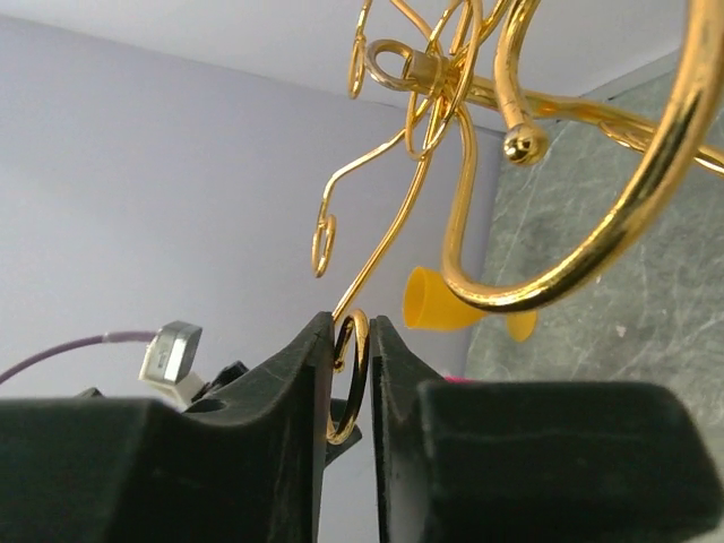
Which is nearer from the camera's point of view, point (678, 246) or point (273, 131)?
point (678, 246)

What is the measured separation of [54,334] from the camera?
657 millimetres

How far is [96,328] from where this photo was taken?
66.9cm

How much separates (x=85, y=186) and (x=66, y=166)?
0.038 meters

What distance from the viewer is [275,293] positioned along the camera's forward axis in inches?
28.46

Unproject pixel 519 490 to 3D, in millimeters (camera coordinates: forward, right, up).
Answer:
(30, 10, -15)

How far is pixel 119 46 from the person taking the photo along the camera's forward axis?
66.0 cm

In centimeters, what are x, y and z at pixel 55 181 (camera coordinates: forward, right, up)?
(65.0, -46.5, 12.8)

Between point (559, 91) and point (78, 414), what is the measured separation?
684mm

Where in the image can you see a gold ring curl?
(348, 385)

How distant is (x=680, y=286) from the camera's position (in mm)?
402

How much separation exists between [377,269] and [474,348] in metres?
0.213

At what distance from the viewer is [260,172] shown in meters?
0.711

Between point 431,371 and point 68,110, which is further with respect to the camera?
point 68,110

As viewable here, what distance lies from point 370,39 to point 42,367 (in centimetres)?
66.2

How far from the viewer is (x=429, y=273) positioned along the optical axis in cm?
58.5

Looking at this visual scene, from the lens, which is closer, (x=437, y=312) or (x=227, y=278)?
(x=437, y=312)

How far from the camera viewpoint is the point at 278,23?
1.791 feet
